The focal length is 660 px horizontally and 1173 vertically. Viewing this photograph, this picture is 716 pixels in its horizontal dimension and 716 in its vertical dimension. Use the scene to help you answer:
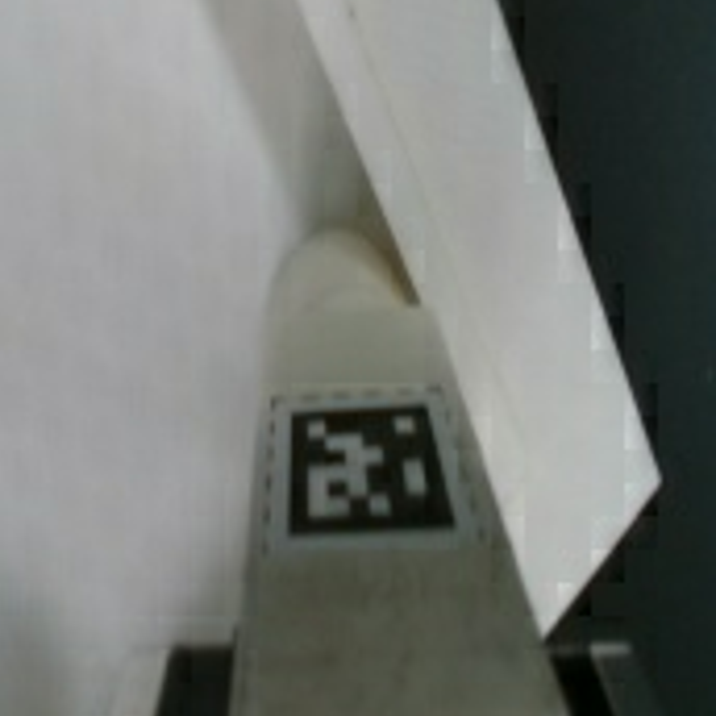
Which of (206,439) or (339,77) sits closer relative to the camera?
(339,77)

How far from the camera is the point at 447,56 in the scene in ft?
0.367

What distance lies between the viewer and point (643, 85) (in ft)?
0.490

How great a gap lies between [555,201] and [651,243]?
50 millimetres

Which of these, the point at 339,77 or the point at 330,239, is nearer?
the point at 339,77

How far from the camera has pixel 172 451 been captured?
0.146m

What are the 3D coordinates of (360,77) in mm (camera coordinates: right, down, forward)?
(0, -27, 111)

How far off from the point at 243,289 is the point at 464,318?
1.90 inches

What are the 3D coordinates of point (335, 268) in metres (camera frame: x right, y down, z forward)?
(-0.004, -0.010, 0.128)

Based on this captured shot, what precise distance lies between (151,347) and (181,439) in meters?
0.014

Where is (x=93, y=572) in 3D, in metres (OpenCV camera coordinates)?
(-0.061, 0.028, 0.149)

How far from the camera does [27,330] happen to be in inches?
5.36

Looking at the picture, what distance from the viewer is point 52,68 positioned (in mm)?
127

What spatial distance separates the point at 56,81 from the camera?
0.127 metres

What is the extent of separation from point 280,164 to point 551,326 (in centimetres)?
5.7

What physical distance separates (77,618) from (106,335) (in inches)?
1.58

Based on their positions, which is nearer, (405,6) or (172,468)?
(405,6)

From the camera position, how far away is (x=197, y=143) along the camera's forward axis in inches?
5.26

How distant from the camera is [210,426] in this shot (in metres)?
0.146

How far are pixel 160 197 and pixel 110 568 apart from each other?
51 mm

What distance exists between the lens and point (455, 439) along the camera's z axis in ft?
0.290
